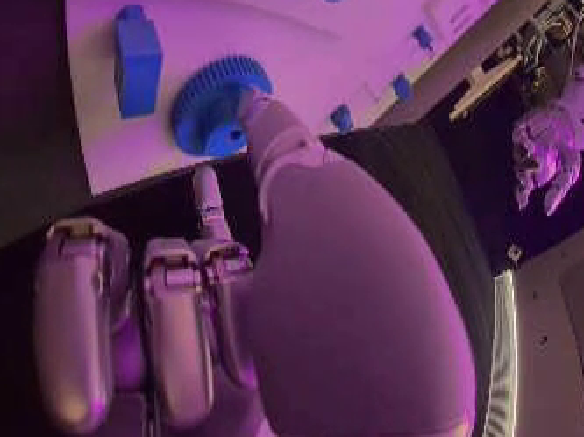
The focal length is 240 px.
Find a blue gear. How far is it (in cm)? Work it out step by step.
Position in the image: (218, 106)
Edge pixels: (193, 154), (241, 57)
Apparent span = sqrt((241 - 193)^2 + (154 - 57)^2) = 108 px
Physical span: about 5.2 cm
Depth = focal length * physical span / apparent span = 240 * 5.2 / 108 = 11.6 cm
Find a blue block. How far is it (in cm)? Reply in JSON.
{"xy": [139, 58], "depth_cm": 5.6}
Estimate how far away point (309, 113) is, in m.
0.208
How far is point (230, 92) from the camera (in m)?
0.111
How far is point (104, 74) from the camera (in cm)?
7.3
